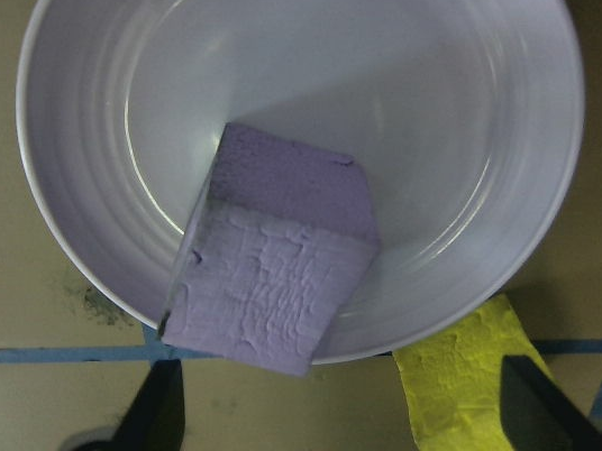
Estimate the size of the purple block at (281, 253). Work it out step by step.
Physical size ~ 8.4 cm
Edge pixels: (250, 362), (313, 147)
Size in the image = sqrt((313 - 250)**2 + (362 - 147)**2) = 224 px
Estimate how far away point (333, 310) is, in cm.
17.2
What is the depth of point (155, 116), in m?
0.203
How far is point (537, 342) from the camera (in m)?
0.265
